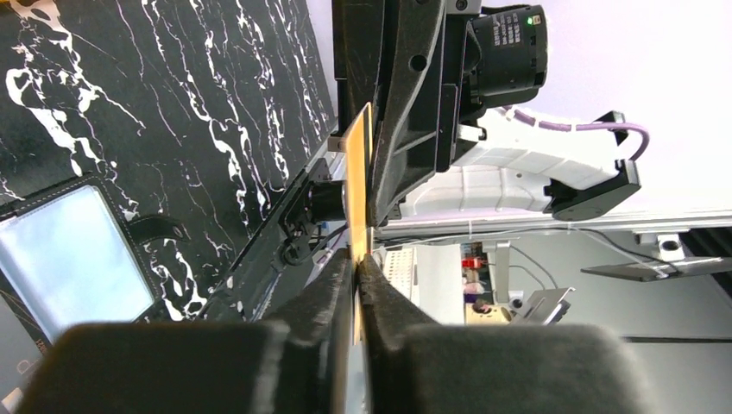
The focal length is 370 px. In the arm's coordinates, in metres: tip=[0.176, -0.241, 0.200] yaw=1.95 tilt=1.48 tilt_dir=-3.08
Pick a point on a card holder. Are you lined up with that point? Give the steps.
Card holder: at (77, 278)
Spot straight below the gripper: (28, 275)
Offset right in the image ~ 0.025 m
Offset up in the image ~ 0.004 m
Image right, in the arm's axes = (cos(yaw), sin(yaw)) = (cos(1.95), sin(1.95)) = (-0.370, 0.929)
Image up, in the arm's axes = (-sin(yaw), cos(yaw)) = (-0.929, -0.370)
Move = offset right * image right + offset up * image up = 0.025 * (-0.370, 0.929) + 0.004 * (-0.929, -0.370) = (-0.013, 0.022) m
Goal = tip + move = (0.176, -0.241) + (-0.013, 0.022) = (0.163, -0.219) m
Distance to move = sqrt((-0.013)**2 + 0.022**2) = 0.026 m
Lined up (within 0.02 m)? 0.026 >= 0.02, so no
